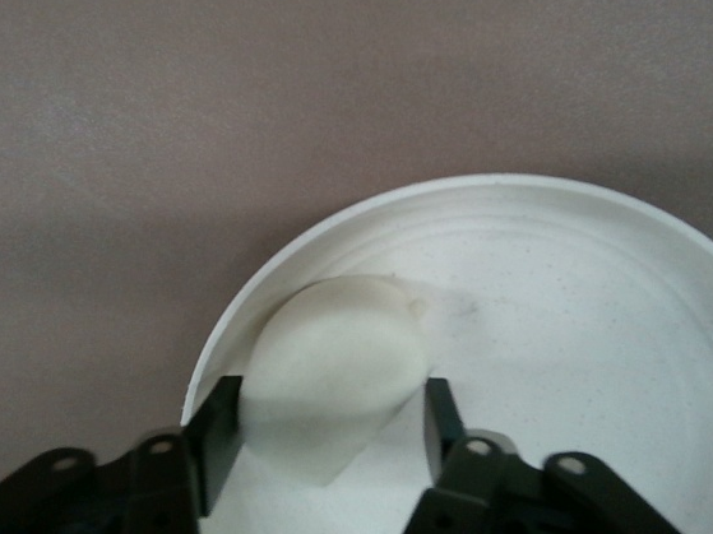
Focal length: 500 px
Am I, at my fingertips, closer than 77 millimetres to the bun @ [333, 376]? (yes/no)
yes
